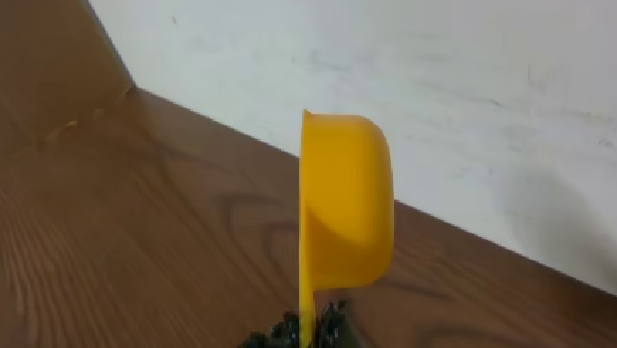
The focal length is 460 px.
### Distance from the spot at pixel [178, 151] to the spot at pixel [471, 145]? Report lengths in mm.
461 mm

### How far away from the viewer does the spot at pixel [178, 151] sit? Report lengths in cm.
68.1 cm

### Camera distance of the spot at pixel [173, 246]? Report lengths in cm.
51.2 cm

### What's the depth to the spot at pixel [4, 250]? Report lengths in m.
0.609 m

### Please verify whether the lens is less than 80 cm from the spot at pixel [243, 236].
Yes

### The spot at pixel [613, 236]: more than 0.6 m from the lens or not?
No

